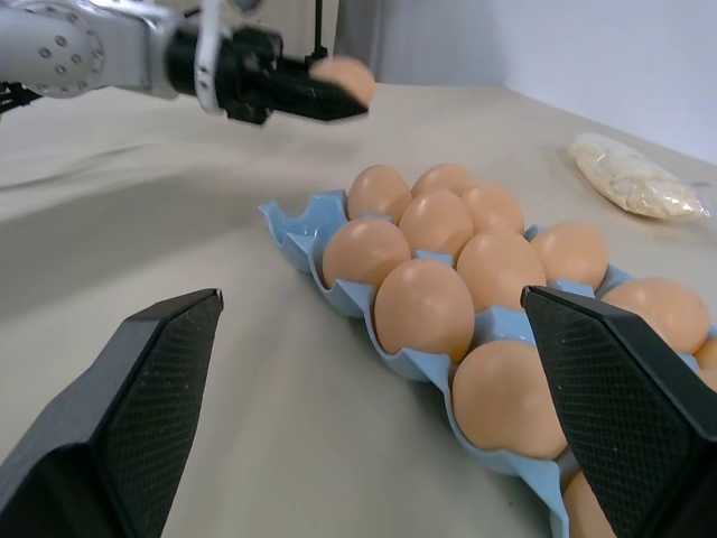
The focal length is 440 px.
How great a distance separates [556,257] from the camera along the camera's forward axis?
9.15 inches

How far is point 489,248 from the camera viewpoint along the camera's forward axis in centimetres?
21.0

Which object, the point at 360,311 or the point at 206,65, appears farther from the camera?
the point at 206,65

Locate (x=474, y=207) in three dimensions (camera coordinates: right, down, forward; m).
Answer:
(0.072, -0.035, 0.262)

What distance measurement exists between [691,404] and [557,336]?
0.101 ft

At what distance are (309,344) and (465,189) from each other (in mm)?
150

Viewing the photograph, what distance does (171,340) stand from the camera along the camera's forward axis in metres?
0.07

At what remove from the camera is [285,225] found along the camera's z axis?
25.2cm

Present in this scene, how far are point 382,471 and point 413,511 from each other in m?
0.02

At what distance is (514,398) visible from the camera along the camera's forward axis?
145 mm

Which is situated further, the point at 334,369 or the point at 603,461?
the point at 334,369

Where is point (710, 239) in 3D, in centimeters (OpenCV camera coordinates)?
(30.7, -2.4, 37.3)

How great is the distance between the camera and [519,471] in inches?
5.51

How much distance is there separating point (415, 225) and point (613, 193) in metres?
0.28

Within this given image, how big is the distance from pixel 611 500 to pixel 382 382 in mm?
133

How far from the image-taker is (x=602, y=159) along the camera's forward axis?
44.7cm

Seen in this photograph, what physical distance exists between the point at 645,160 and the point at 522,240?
298 mm

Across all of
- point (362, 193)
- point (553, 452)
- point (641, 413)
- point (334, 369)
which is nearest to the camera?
point (641, 413)

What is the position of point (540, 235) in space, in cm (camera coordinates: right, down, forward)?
(10.5, -1.8, 24.6)

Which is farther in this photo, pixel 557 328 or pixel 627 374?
pixel 557 328

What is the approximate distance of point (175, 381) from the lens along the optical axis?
75mm

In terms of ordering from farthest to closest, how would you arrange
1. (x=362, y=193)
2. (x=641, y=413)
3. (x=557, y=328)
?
(x=362, y=193), (x=557, y=328), (x=641, y=413)

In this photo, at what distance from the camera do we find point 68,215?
0.28 m
